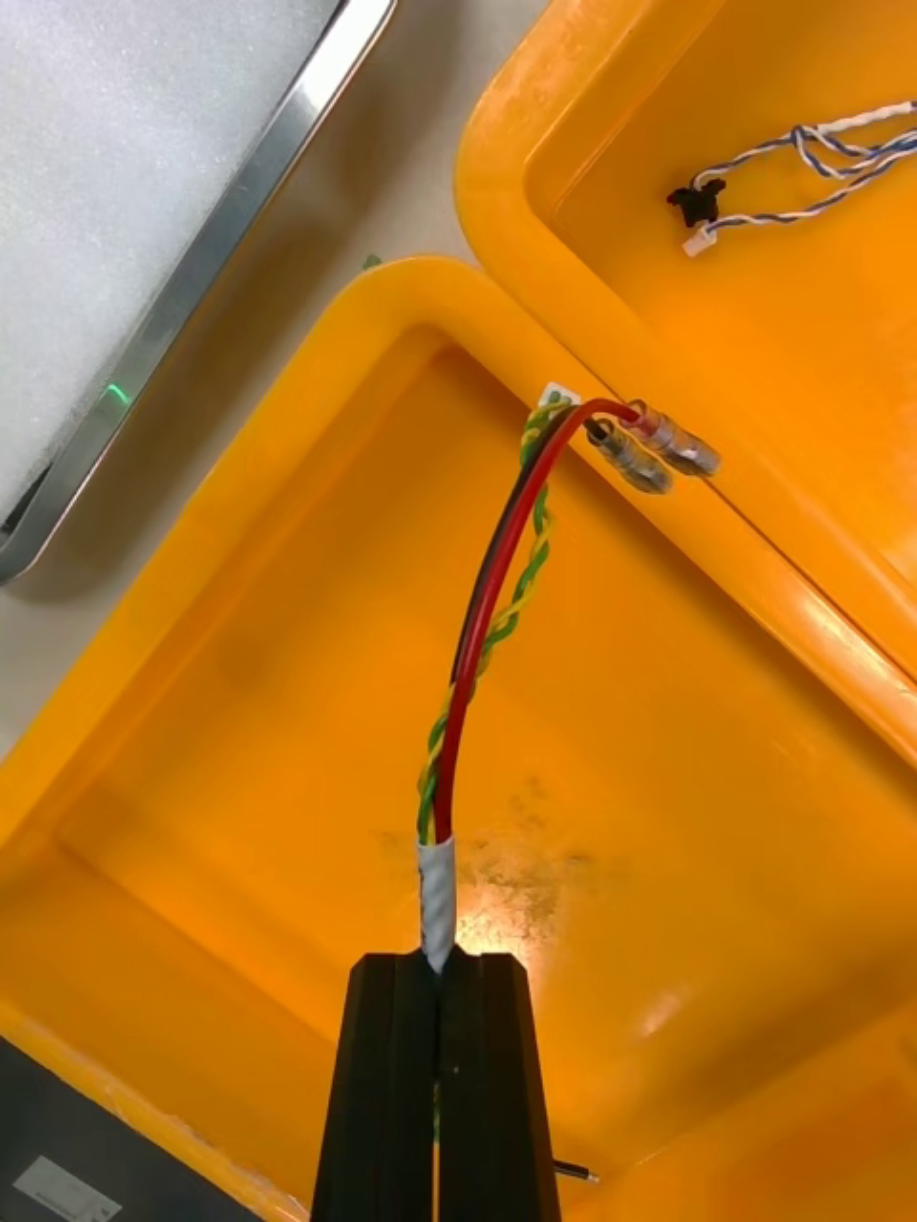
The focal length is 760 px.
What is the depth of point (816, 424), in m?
0.226
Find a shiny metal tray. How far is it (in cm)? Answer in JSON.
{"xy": [352, 31], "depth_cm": 18.0}
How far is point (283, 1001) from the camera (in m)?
0.332
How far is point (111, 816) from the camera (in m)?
0.309
